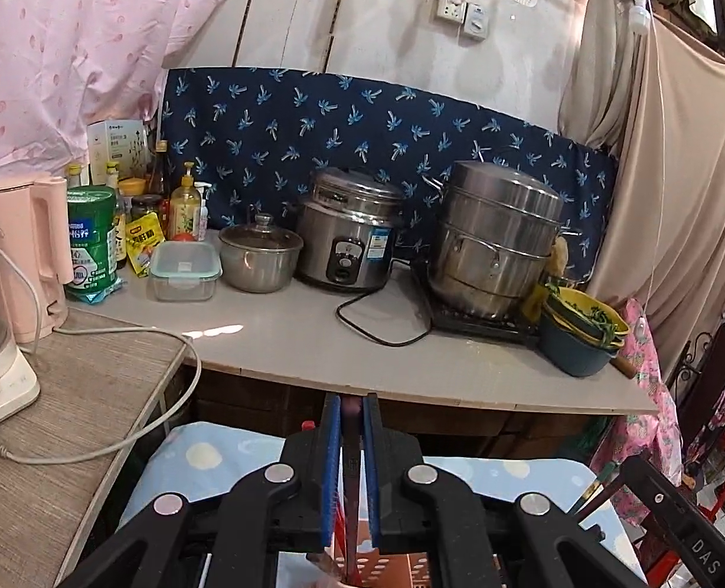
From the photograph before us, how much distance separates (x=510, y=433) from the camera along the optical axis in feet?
2.673

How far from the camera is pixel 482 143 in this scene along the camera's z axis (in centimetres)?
95.8

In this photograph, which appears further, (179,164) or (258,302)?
(179,164)

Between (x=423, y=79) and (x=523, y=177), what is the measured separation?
1.780 feet

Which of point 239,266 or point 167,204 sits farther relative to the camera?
point 167,204

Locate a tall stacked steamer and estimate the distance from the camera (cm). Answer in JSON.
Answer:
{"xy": [498, 239], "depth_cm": 69.9}

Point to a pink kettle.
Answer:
[29,256]

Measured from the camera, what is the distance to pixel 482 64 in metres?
0.963

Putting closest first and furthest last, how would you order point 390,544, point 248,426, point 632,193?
point 390,544
point 248,426
point 632,193

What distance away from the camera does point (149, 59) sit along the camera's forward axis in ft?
2.193

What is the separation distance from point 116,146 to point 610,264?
148.3 cm

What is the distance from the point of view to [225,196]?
3.411 ft

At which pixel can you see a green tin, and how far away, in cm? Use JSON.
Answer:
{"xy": [92, 242], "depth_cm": 51.6}

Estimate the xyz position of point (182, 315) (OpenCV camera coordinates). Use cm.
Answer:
(-33.0, 3.7, 60.9)

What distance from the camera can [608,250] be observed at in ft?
3.156

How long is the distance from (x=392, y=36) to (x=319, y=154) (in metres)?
0.465

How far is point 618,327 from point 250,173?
109.7cm

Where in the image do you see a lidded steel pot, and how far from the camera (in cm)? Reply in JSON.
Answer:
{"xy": [260, 256], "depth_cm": 72.0}

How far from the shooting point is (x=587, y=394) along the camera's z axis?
667 millimetres

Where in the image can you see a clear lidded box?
[185, 271]

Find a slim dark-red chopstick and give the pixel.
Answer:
(352, 492)

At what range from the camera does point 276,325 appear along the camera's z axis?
66.1 cm

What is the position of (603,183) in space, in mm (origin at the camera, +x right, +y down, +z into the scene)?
(801, -375, 973)
